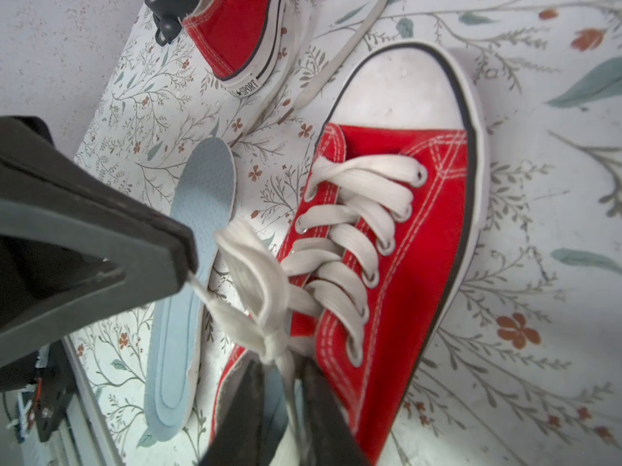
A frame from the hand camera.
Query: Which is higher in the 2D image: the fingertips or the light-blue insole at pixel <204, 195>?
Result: The light-blue insole at pixel <204, 195>
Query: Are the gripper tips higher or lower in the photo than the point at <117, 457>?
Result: Higher
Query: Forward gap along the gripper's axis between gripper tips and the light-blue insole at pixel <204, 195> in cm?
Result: 17.2 cm
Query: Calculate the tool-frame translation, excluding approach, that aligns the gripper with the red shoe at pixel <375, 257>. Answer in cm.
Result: Right 3.7 cm and up 3.0 cm
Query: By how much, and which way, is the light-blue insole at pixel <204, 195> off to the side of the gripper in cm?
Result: Left 7.7 cm
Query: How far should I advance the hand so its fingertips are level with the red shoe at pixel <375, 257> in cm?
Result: 2.8 cm
